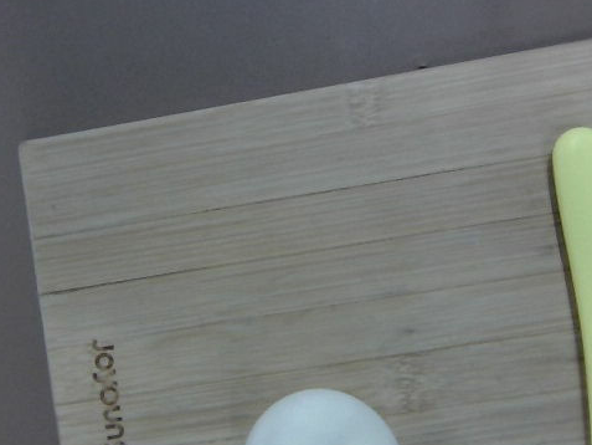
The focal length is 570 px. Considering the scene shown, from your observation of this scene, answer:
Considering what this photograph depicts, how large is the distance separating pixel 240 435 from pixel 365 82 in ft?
0.495

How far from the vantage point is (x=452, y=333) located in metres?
0.228

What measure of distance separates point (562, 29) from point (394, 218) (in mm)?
104

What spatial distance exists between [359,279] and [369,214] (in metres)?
0.026

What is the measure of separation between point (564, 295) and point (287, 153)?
4.80 inches

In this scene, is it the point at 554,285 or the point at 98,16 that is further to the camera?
the point at 98,16

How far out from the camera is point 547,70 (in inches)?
8.73

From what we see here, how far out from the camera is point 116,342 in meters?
0.239

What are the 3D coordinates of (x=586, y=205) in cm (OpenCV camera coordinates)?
(10.9, -0.6, 21.4)

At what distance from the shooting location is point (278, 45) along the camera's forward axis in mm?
241

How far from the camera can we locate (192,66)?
0.243m

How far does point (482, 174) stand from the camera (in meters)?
0.225

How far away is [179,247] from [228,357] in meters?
0.049

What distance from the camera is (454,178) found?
8.92 inches

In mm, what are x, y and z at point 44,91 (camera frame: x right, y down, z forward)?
(-108, -56, 246)

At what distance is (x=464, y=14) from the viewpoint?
0.763ft

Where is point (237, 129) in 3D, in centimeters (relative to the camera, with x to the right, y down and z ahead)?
(-2.4, -3.8, 23.4)

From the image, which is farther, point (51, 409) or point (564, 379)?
point (51, 409)

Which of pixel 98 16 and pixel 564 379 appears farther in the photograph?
pixel 98 16

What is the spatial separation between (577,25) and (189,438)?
230 mm

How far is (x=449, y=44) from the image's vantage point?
0.234m
